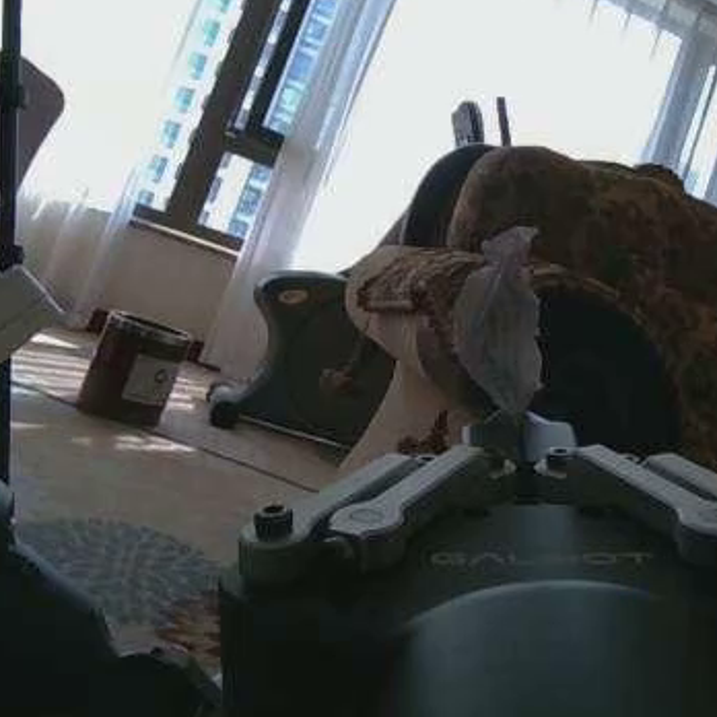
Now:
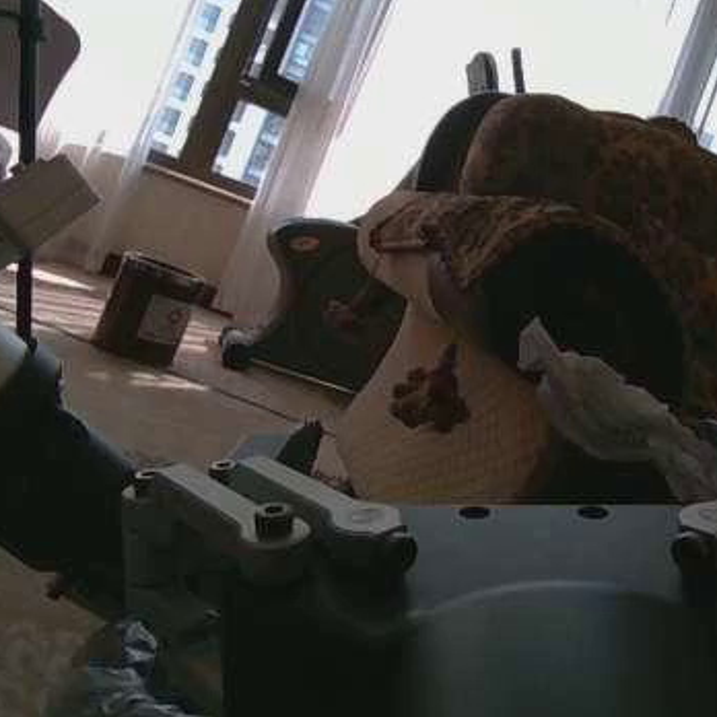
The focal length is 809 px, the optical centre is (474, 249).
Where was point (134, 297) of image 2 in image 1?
[120, 357]
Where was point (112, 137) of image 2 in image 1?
[96, 193]
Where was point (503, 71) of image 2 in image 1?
[489, 119]
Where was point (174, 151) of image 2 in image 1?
[160, 203]
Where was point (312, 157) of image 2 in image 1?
[299, 207]
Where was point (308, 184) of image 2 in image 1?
[295, 234]
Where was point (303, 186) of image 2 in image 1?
[290, 236]
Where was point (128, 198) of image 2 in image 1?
[114, 254]
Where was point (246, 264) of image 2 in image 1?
[233, 318]
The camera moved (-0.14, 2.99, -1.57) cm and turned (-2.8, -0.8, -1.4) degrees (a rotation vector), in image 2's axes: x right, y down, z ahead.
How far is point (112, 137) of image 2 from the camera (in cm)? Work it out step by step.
Match in image 1: (96, 193)
Lens distortion: small
With the camera's turn undone = (96, 193) rotated by (2.8, 0.8, 1.4) degrees = (110, 145)
Disparity in y = 145 − 137 = 8 px, too small to triangulate
Depth ≈ 309.2 cm
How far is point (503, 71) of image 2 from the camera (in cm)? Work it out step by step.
Match in image 1: (489, 119)
Lens distortion: small
With the camera's turn undone = (489, 119) rotated by (2.8, 0.8, 1.4) degrees = (504, 79)
Disparity in y = 79 − 71 = 8 px, too small to triangulate
Depth ≈ 329.8 cm
